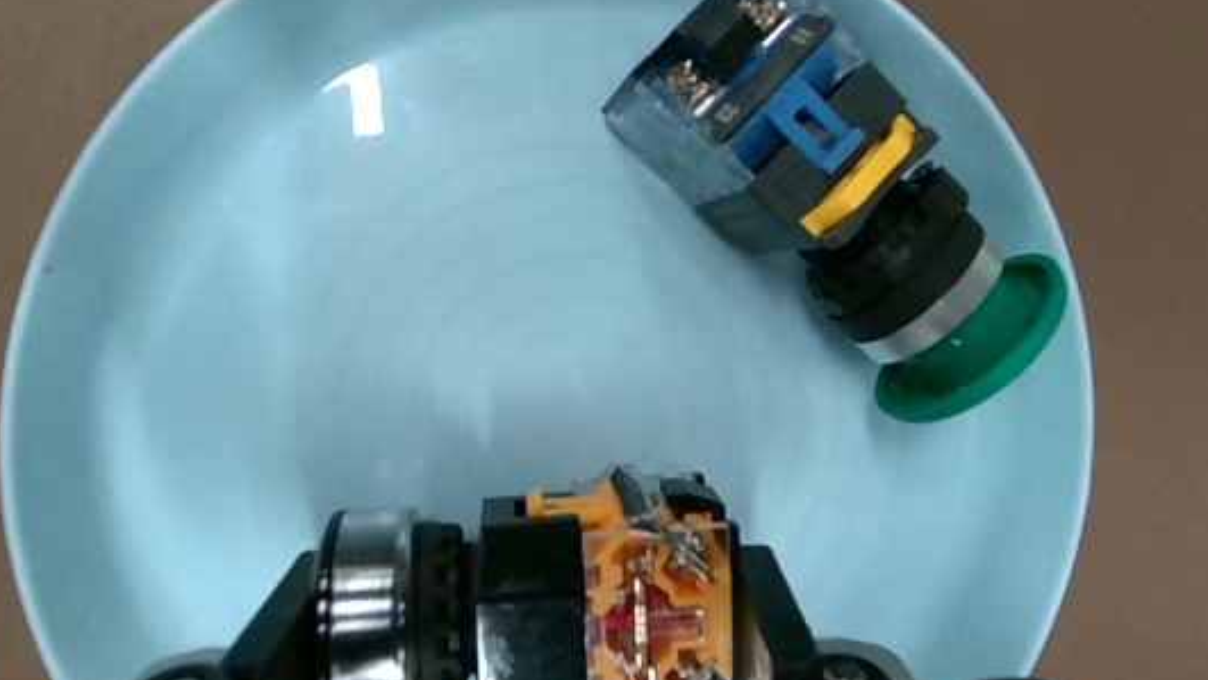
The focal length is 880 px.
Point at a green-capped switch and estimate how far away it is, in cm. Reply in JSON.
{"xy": [829, 185], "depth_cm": 13.8}
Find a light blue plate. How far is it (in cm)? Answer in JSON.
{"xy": [317, 264], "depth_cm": 16.0}
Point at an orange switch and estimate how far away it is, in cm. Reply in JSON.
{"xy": [601, 622], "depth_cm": 13.9}
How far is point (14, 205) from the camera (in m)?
0.159
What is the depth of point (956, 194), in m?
0.144
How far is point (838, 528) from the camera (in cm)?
17.0
